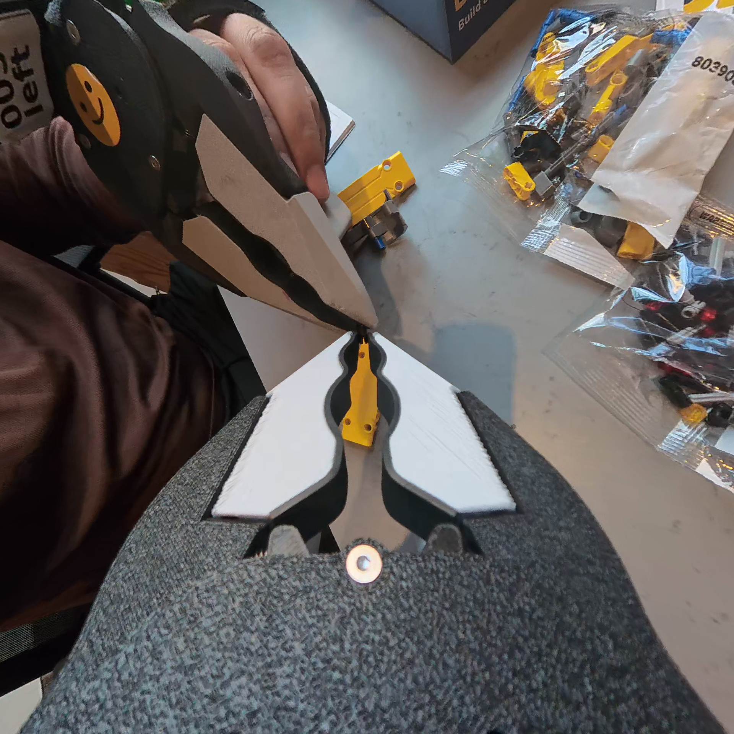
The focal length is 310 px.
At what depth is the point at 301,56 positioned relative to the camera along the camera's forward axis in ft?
0.92

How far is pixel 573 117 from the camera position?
17.1 centimetres

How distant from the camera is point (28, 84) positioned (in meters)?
0.12

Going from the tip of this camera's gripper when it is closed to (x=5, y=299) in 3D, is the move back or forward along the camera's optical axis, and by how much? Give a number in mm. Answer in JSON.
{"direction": "forward", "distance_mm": 108}

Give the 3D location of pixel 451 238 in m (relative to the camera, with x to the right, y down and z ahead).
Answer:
(0.057, -0.087, 0.209)

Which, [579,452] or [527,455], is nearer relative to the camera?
[527,455]

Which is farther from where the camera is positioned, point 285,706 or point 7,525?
point 7,525

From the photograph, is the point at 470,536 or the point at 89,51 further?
the point at 89,51

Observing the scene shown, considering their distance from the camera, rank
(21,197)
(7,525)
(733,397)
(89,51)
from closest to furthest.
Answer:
(89,51), (733,397), (7,525), (21,197)

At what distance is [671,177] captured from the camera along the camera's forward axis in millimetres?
146

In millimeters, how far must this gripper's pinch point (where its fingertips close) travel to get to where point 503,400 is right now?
95

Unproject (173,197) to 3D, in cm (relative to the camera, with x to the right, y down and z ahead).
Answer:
(-8.9, -7.7, 14.1)

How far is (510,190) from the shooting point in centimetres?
19.7

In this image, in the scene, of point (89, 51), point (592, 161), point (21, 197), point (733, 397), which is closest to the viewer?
point (89, 51)

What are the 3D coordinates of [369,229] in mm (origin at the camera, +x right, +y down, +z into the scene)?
(2, -98, 221)

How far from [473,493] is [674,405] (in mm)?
156

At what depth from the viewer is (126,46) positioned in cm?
10.5

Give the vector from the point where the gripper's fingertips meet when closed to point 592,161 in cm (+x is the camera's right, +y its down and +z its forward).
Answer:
(12.7, -10.1, 2.0)

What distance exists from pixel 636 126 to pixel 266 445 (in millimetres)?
217

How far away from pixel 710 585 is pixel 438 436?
0.17 meters

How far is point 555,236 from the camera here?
0.584 ft

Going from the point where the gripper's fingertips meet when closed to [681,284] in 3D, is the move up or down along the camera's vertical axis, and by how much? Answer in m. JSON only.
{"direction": "up", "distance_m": 0.024}

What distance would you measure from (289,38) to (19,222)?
12.38 inches

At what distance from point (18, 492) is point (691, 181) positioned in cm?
47.1

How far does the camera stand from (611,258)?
165 millimetres

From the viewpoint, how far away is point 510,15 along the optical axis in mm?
209

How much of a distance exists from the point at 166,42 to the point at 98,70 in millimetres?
35
